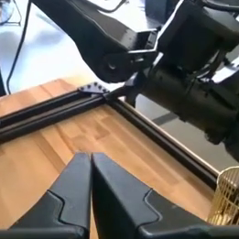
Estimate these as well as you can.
Depth-wise, the black frame rail near (x=50, y=105) exceeds the surface at (x=149, y=41) by 32.0 cm.
Measured from the camera, the closer of the surface at (x=89, y=24) and the surface at (x=41, y=40) is the surface at (x=89, y=24).
Relative to the camera, the surface at (x=47, y=35) sits at a depth of 326.2 cm.
Along the optical axis, the surface at (x=182, y=167) is offset behind the surface at (x=220, y=32) by 25.4 cm.
